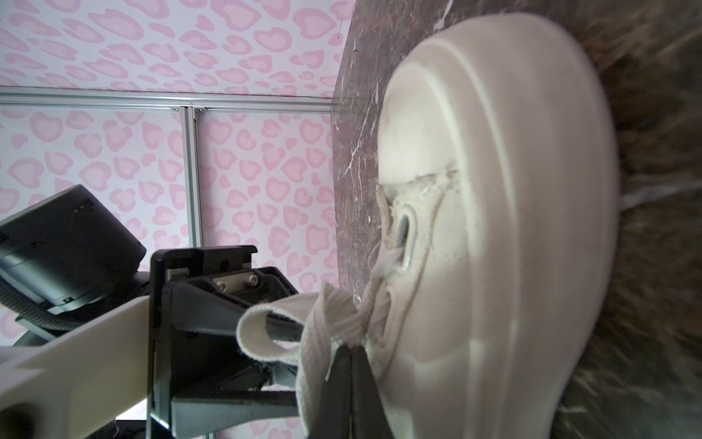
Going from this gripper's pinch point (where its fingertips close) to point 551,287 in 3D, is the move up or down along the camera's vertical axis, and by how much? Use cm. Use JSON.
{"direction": "up", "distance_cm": 3.3}

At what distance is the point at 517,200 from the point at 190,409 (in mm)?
161

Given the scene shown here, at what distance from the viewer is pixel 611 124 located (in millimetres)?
69

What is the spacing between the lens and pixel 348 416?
0.209ft

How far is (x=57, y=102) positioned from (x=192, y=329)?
89.4 centimetres

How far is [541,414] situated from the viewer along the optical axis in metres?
0.085

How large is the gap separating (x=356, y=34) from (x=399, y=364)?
0.395m

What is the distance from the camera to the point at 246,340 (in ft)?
0.348

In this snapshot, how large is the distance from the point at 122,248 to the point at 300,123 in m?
0.651

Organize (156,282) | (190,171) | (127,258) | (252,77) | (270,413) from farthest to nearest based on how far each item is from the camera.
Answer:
(190,171) > (252,77) > (127,258) > (156,282) > (270,413)

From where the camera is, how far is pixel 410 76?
0.083 m

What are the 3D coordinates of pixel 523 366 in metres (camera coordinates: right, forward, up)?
(0.051, 0.072, -0.040)

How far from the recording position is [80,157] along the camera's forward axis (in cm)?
65.4

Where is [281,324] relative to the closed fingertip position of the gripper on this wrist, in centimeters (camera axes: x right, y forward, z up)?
(-3.0, 1.9, 0.6)

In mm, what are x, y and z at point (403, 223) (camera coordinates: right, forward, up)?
(19, 88, -1)

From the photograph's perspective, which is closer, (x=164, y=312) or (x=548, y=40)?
(x=548, y=40)

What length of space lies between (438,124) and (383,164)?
0.032m

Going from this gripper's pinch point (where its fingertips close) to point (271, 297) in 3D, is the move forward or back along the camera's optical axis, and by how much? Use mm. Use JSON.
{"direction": "forward", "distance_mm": 66}

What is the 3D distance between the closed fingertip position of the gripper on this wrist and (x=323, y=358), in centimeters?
1.7

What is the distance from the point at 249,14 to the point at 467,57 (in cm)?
50.0

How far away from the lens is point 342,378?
0.246 ft

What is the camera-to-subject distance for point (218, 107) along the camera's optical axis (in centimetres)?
68.7

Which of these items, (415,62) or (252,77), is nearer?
(415,62)

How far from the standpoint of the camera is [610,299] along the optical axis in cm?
7.2

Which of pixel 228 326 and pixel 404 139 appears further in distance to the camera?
pixel 228 326

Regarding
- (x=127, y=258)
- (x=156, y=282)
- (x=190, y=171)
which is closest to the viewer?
(x=156, y=282)

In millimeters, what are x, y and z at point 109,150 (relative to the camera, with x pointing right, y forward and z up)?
(-653, 665, 178)
